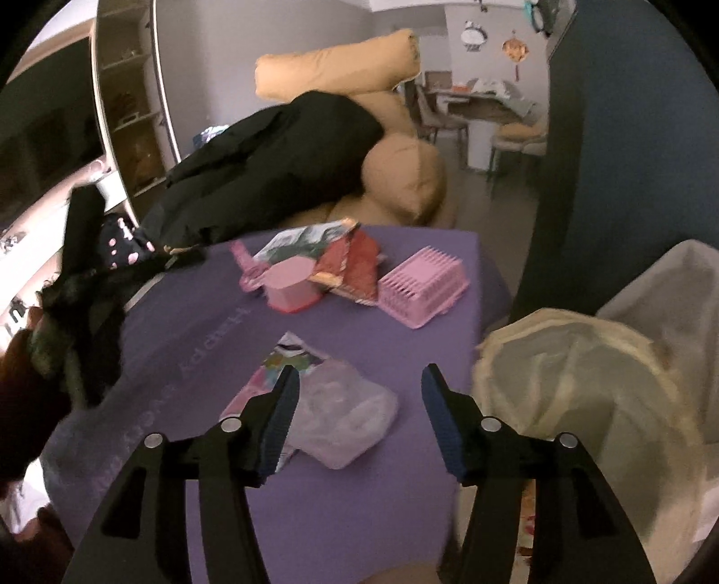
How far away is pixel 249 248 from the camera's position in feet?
1.435

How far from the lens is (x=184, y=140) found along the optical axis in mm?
1464

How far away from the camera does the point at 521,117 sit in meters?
1.586

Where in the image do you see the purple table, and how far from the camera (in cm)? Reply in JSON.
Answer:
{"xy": [396, 485], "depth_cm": 14.5}

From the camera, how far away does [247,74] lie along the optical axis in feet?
5.327

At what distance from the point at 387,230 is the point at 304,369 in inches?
10.05

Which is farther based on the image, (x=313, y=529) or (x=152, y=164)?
(x=152, y=164)

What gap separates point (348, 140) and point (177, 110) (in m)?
1.762

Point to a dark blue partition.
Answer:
(629, 148)

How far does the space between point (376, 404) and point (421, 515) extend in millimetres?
87

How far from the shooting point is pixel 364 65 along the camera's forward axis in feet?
2.287

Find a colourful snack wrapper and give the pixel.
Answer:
(274, 378)

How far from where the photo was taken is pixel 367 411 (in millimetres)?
190

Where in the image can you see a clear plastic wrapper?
(342, 413)

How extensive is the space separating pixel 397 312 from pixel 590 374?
19.9 centimetres

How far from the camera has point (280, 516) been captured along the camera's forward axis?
0.441 ft

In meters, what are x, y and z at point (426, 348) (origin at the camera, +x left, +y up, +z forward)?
(-0.056, -0.039, 0.228)

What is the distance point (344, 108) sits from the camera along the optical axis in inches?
24.14

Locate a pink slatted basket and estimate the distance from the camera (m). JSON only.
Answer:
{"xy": [423, 285], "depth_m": 0.240}

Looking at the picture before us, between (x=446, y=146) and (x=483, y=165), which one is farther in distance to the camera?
(x=446, y=146)

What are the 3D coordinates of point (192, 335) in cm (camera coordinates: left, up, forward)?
(20.3, -4.1, 29.1)

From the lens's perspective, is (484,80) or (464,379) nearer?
(464,379)

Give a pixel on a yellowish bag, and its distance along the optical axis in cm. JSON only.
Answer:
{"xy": [580, 382], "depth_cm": 18.5}
